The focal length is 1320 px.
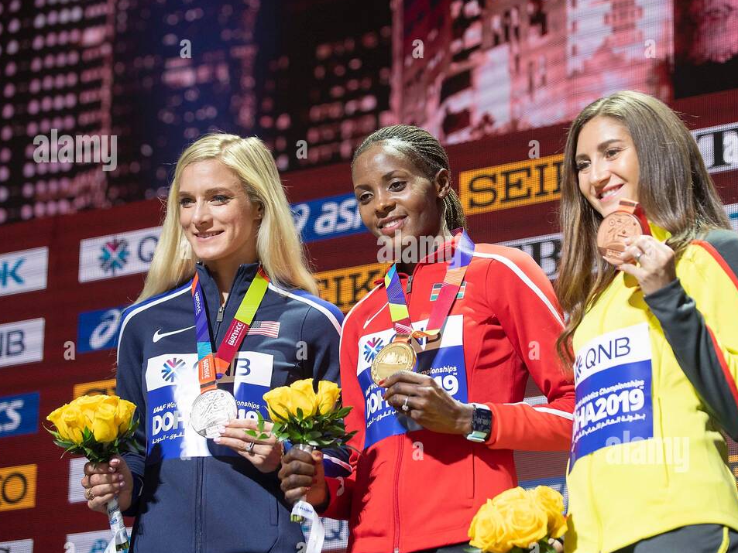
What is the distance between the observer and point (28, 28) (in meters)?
5.32

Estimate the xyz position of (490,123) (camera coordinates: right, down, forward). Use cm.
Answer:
(41, -51, 440)

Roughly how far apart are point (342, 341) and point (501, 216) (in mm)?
1166

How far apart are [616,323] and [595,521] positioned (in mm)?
421

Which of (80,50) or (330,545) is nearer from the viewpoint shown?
(330,545)

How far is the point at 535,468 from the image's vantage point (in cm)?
421

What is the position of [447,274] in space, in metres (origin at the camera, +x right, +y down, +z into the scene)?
(0.19, -0.01, 3.21)

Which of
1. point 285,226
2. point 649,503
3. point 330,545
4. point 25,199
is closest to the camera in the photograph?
point 649,503

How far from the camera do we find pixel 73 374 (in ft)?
16.1

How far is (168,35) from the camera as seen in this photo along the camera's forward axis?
5024 millimetres

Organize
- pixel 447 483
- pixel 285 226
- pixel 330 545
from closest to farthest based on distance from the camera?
pixel 447 483 → pixel 285 226 → pixel 330 545

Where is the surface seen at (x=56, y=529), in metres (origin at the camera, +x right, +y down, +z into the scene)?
(-1.12, 0.90, 4.74)

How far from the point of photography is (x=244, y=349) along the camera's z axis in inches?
132

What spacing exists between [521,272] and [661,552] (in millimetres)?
906

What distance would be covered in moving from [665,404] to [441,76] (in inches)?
84.7

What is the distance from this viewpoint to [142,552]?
10.5 feet

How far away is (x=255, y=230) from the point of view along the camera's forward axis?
141 inches

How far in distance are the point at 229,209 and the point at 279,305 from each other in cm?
30

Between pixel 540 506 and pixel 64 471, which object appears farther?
pixel 64 471

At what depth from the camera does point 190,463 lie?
3216 mm

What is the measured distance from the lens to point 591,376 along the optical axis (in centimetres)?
275

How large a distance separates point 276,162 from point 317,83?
0.31 metres

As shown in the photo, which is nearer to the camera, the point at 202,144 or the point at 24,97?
the point at 202,144
